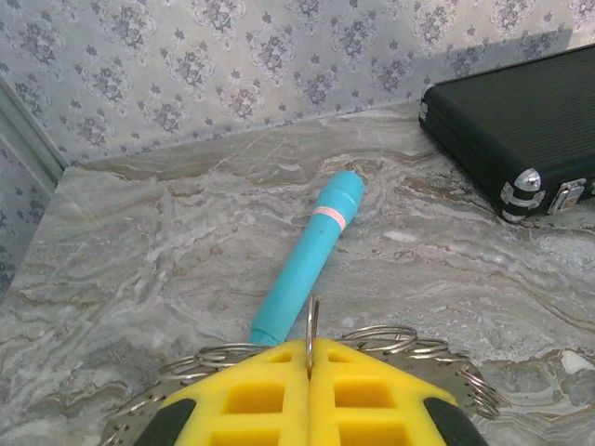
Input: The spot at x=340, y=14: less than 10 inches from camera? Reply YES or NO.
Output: NO.
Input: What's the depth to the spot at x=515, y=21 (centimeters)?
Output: It's roughly 52.6 centimeters from the lens.
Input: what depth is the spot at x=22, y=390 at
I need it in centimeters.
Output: Approximately 32.0 centimeters.
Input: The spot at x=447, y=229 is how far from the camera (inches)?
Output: The spot at x=447, y=229 sits about 15.2 inches away.
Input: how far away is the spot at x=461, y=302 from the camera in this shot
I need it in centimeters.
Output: About 32.9 centimeters.
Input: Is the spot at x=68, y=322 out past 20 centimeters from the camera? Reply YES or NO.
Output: YES.
